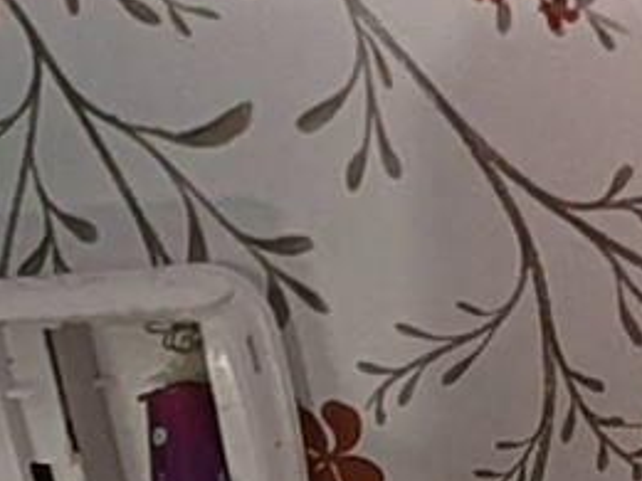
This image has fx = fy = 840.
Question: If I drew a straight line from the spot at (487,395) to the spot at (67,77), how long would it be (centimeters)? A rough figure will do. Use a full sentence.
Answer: The vector from the spot at (487,395) to the spot at (67,77) has a length of 7 cm.

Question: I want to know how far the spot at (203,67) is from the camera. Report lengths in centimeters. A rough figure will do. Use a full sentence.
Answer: The depth of the spot at (203,67) is 10 cm.

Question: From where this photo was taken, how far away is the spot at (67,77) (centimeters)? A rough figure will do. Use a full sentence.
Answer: The spot at (67,77) appears at a camera distance of 11 cm.

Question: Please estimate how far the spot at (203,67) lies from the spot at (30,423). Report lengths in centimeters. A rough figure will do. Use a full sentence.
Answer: Measured in 3D, the distance from the spot at (203,67) to the spot at (30,423) is 5 cm.

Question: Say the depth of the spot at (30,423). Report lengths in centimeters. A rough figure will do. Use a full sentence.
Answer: The picture puts the spot at (30,423) at a depth of 10 cm.

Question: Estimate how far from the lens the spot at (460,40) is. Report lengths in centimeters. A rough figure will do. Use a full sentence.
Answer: The depth of the spot at (460,40) is 9 cm.

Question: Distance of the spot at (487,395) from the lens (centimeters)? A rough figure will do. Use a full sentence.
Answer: The distance from the camera to the spot at (487,395) is 10 cm.

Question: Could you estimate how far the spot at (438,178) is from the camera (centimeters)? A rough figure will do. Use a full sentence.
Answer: The distance from the camera to the spot at (438,178) is 10 cm.

